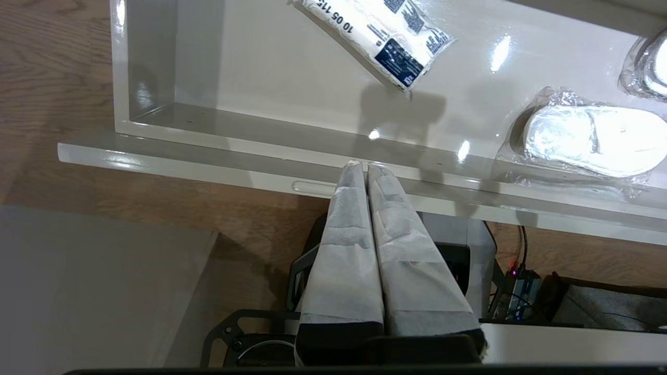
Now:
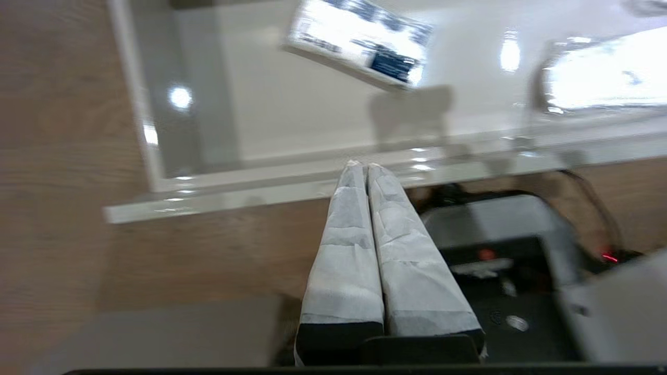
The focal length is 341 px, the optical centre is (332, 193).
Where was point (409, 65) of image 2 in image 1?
[415, 71]
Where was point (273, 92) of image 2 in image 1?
[268, 48]
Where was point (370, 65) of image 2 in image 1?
[377, 57]
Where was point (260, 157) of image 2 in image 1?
[236, 111]
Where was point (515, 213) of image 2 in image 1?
[456, 225]
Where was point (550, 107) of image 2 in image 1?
[525, 151]
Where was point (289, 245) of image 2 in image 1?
[237, 189]
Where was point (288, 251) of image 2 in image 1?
[235, 195]
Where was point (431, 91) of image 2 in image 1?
[426, 99]
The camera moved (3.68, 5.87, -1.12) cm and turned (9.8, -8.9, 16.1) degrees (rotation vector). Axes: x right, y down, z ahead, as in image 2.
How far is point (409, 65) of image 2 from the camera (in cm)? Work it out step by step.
Same point in image 1: (415, 71)
Lens distortion: small
Without the rotation = (415, 71) rotated by (-9.8, 8.9, -16.1) degrees = (438, 104)
Shift in y = 104 − 65 = 39 px
Pixels from centre = 104 − 193 = -89 px
Depth = (focal length × move down − pixels from centre × move ahead) / shift = (341 × 5.87 − (-89) × (-1.12)) / 39 = (2001.67 − 99.68) / 39 = 1901.99 / 39 = 48.8 cm
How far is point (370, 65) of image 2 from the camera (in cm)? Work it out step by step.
Same point in image 1: (377, 57)
Lens distortion: small
Without the rotation = (377, 57) rotated by (-9.8, 8.9, -16.1) degrees = (397, 104)
Shift in y = 104 − 65 = 39 px
Pixels from centre = 104 − 193 = -89 px
Depth = (focal length × move down − pixels from centre × move ahead) / shift = (341 × 5.87 − (-89) × (-1.12)) / 39 = (2001.67 − 99.68) / 39 = 1901.99 / 39 = 48.8 cm
